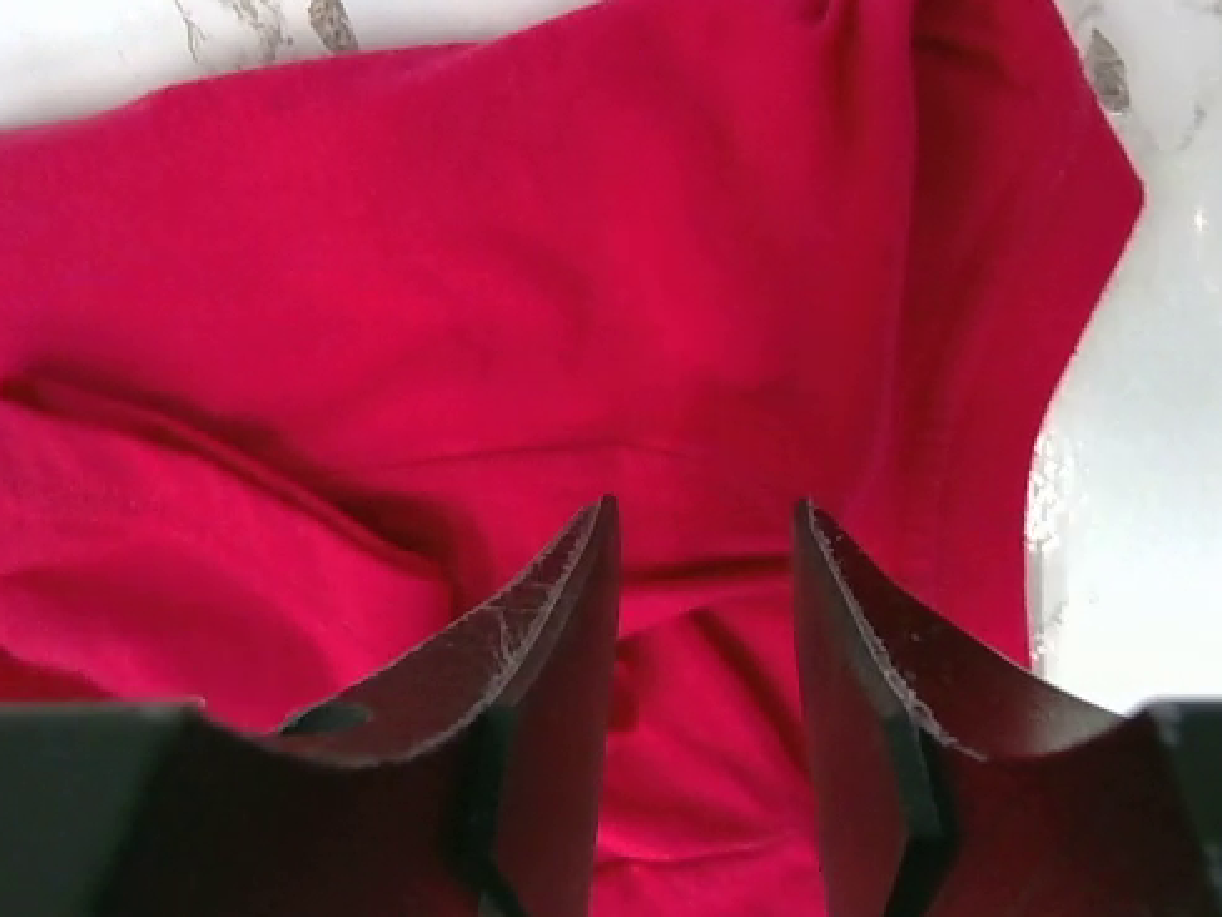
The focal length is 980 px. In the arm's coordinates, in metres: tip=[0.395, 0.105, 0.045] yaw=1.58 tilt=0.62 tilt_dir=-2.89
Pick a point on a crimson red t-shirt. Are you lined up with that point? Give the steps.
Crimson red t-shirt: at (286, 347)
Where the gripper would land, going straight down: (725, 476)
Error right in the picture: about -0.082 m
Error up in the picture: about 0.022 m
Picture right, in the arm's axes = (cos(yaw), sin(yaw)) = (cos(1.58), sin(1.58)) = (-0.009, 1.000)
Picture up, in the arm's axes = (-sin(yaw), cos(yaw)) = (-1.000, -0.009)
Move = error right * picture right + error up * picture up = -0.082 * (-0.009, 1.000) + 0.022 * (-1.000, -0.009) = (-0.021, -0.082) m
Target = tip + move = (0.395, 0.105) + (-0.021, -0.082) = (0.374, 0.023) m
Distance to move = sqrt((-0.021)^2 + (-0.082)^2) = 0.085 m
Lined up (within 0.02 m)? 0.085 >= 0.02, so no
